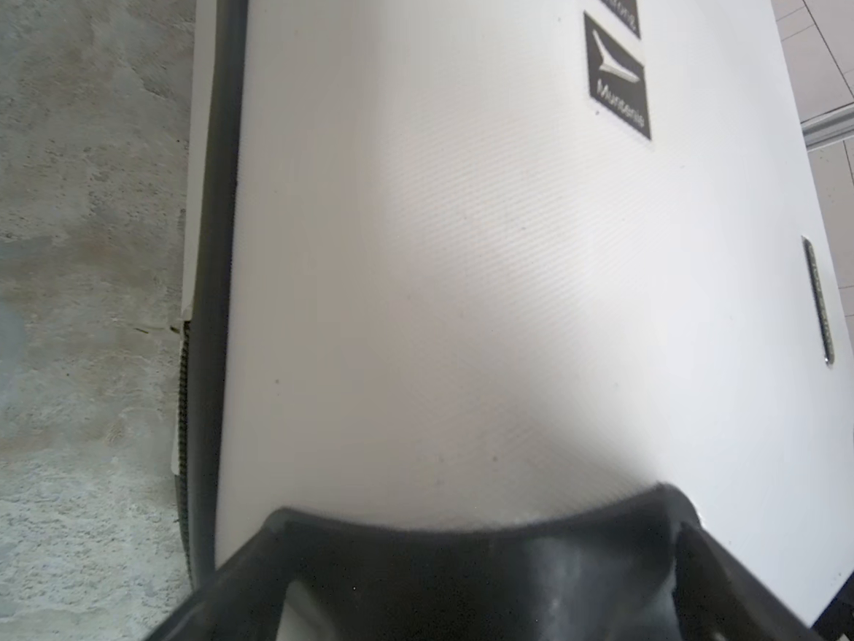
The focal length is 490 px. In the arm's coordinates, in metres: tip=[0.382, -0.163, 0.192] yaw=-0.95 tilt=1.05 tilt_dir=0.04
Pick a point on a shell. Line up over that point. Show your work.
Shell: pixel (486, 263)
Going straight down, the gripper lands at: (190, 507)
Offset right in the picture ≈ -0.014 m (measured parallel to the ground, though from here the point appears right of the landing spot)
Offset up in the picture ≈ 0.047 m
Picture right, in the arm's axes = (cos(yaw), sin(yaw)) = (cos(-0.95), sin(-0.95)) = (0.582, -0.813)
Picture up, in the arm's axes = (-sin(yaw), cos(yaw)) = (0.813, 0.582)
Move = offset right * picture right + offset up * picture up = -0.014 * (0.582, -0.813) + 0.047 * (0.813, 0.582) = (0.030, 0.039) m
Target = tip + move = (0.382, -0.163) + (0.030, 0.039) = (0.412, -0.124) m
Length of the move = sqrt(0.030^2 + 0.039^2) = 0.049 m
Lined up to begin with (within 0.02 m)? 0.049 >= 0.02, so no
